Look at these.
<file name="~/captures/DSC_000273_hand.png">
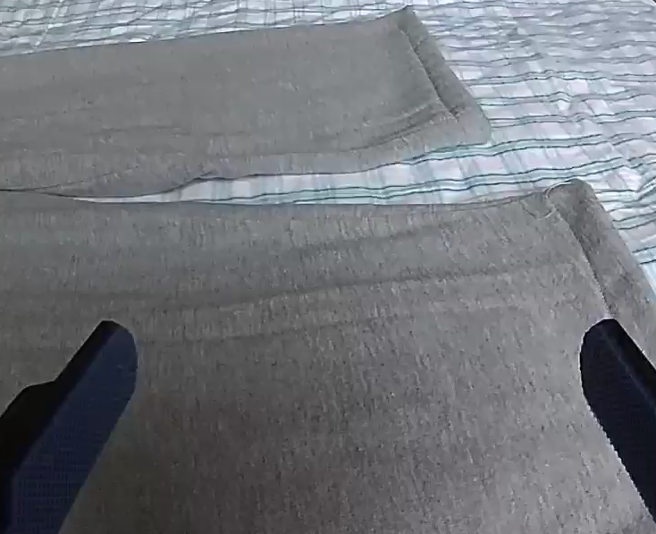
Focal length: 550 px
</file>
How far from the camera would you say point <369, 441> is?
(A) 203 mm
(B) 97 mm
A

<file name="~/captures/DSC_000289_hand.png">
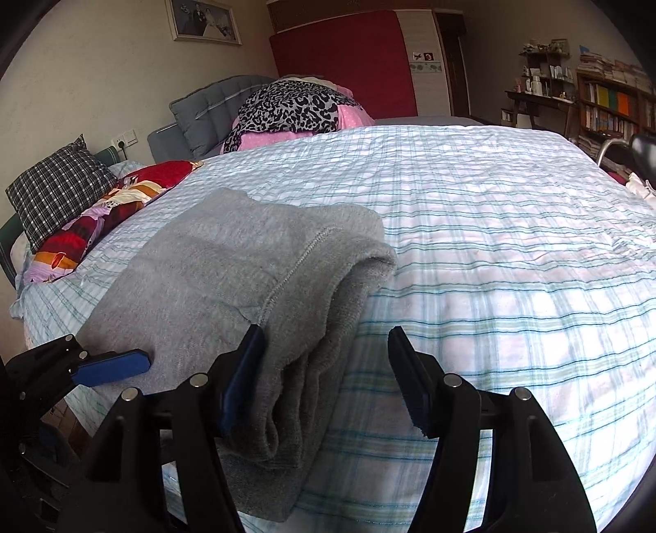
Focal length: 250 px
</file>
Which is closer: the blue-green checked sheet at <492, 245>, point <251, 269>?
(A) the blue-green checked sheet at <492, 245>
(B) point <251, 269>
B

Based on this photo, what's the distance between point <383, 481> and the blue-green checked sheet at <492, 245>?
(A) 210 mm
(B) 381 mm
A

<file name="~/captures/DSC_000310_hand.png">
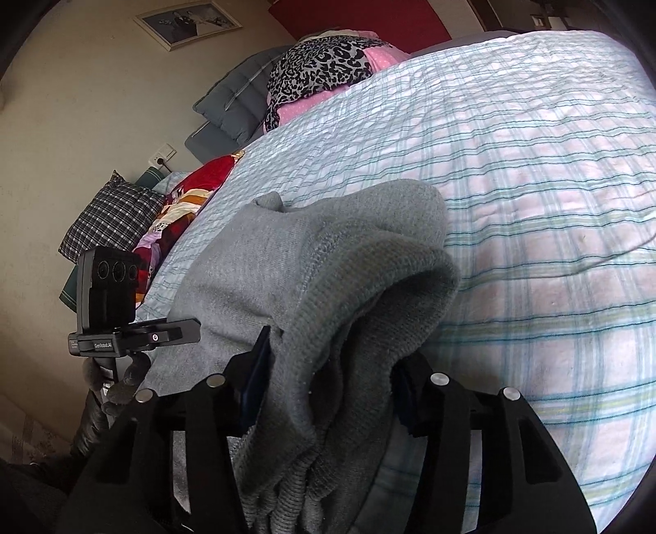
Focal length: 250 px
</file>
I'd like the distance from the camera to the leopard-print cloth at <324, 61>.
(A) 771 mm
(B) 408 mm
A

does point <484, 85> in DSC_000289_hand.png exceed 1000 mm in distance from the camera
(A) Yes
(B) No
A

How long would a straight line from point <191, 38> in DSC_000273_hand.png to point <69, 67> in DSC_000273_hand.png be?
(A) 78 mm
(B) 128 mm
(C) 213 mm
B

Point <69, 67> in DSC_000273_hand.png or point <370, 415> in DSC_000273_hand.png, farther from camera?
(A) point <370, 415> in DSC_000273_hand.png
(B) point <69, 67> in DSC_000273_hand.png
B

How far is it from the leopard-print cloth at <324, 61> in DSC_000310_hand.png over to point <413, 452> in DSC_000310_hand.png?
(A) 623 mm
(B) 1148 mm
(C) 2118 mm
B

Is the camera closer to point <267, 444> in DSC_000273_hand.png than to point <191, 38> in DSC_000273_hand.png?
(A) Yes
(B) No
A

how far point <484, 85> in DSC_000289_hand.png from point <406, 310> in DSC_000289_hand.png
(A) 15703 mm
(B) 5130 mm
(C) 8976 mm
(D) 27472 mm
B

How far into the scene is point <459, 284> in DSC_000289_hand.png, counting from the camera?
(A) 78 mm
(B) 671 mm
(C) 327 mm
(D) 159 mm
D

